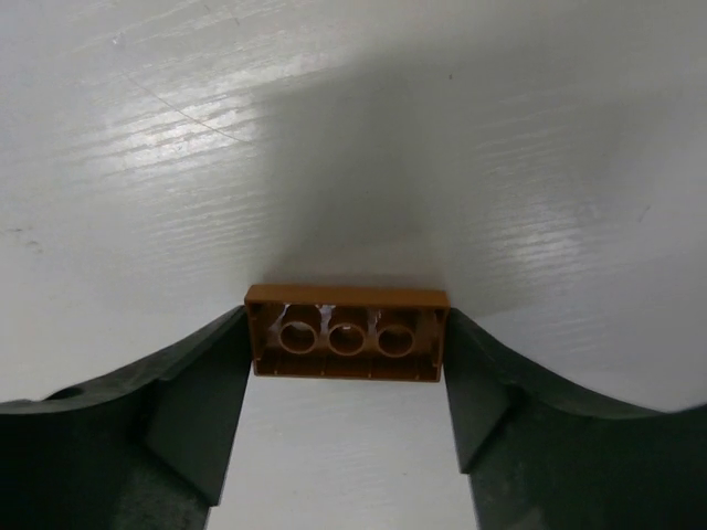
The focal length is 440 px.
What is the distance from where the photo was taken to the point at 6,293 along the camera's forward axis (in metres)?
0.152

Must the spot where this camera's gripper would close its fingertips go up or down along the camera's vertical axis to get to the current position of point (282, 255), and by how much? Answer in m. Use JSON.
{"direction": "up", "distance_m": 0.021}

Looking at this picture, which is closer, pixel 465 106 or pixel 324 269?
pixel 465 106

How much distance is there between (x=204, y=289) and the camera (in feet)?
0.485

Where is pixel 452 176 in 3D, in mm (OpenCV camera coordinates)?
(26, -25, 127)

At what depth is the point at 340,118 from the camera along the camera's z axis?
0.121m

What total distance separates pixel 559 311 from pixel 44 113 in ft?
0.561

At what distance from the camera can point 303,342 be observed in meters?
0.144

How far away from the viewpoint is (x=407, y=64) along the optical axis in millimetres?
114

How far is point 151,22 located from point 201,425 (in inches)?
4.01

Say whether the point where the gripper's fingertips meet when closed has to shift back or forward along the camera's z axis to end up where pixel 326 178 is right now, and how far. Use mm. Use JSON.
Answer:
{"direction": "back", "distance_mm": 20}

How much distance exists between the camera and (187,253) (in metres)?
0.142

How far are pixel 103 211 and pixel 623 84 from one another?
0.514 feet

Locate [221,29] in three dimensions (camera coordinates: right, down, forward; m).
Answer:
(-0.037, -0.061, 0.112)

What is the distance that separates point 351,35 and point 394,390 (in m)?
0.121

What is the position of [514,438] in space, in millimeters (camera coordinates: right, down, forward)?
(23, 26, 64)

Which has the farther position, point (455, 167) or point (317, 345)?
point (317, 345)

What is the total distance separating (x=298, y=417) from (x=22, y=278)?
0.365ft

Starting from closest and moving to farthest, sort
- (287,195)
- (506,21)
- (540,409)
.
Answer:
(540,409) < (506,21) < (287,195)

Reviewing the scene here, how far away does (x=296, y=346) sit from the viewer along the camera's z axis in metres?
0.143

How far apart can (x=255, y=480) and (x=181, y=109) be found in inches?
6.19

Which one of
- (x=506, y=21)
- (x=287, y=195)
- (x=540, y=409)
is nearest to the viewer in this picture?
(x=540, y=409)

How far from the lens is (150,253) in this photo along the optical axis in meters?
0.142

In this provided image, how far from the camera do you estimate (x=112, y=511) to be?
6.6 cm

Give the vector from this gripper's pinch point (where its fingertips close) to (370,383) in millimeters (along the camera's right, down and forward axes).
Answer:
(9, 27, 14)

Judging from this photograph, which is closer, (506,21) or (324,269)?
(506,21)

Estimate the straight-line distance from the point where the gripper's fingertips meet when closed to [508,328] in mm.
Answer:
56
